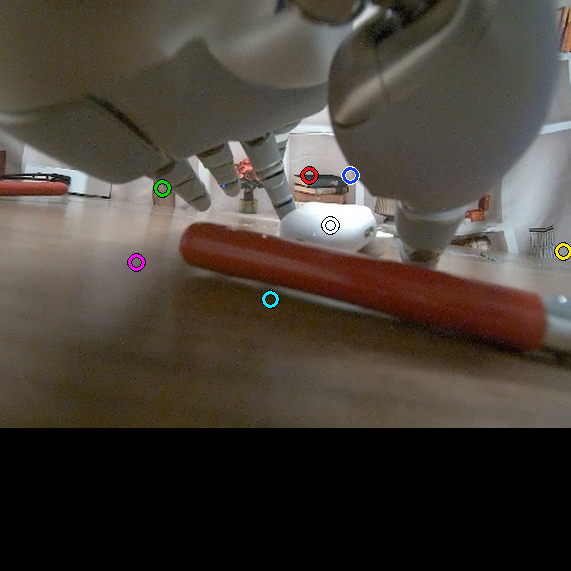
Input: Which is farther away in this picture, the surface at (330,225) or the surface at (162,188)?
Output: The surface at (162,188).
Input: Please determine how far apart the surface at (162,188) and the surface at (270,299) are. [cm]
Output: 62.3 cm.
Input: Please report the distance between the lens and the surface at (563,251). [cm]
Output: 55.2 cm.
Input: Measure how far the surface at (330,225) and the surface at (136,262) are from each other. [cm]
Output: 8.9 cm.
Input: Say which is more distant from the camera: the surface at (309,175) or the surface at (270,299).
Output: The surface at (309,175).
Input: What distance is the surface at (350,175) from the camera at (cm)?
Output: 58.3 cm.
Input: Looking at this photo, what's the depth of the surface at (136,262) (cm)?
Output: 8.8 cm.
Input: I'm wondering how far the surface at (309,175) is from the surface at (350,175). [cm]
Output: 9.0 cm.
